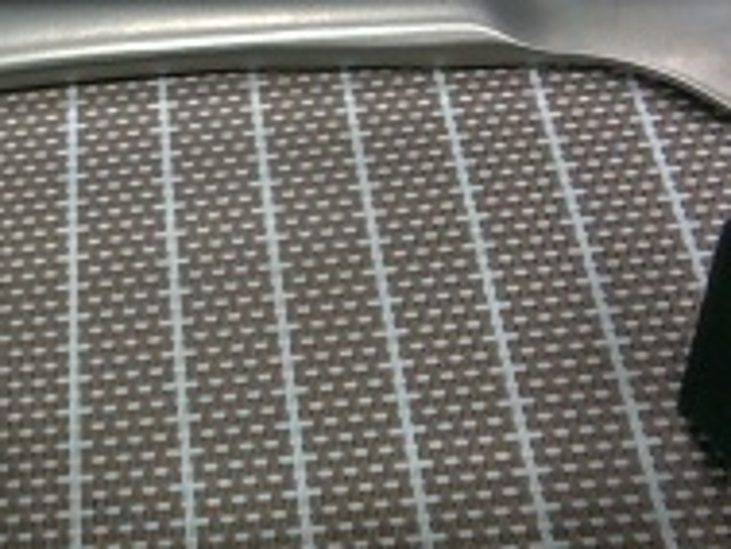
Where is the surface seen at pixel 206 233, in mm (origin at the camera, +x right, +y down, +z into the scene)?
(-20, -5, 105)

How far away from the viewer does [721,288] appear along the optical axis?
3.43 inches

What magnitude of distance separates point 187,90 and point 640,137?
0.060 m

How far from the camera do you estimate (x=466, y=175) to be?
11.2 cm

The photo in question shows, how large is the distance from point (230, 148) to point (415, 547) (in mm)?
53

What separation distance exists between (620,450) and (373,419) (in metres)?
0.027

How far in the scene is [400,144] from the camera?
4.44 inches

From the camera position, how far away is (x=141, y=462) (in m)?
0.094

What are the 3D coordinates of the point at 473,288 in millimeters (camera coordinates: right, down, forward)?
(13, 1, 107)

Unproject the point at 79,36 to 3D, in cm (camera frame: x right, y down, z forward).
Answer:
(-3.9, -3.2, 10.8)

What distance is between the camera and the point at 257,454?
9.6 centimetres

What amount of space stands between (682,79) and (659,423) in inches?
1.78

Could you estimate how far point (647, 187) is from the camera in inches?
4.51

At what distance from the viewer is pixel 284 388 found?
9.9 cm

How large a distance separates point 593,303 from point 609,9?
41mm

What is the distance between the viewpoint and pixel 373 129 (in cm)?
11.3

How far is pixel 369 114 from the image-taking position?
0.374 feet

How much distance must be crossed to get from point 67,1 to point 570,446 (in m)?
0.086
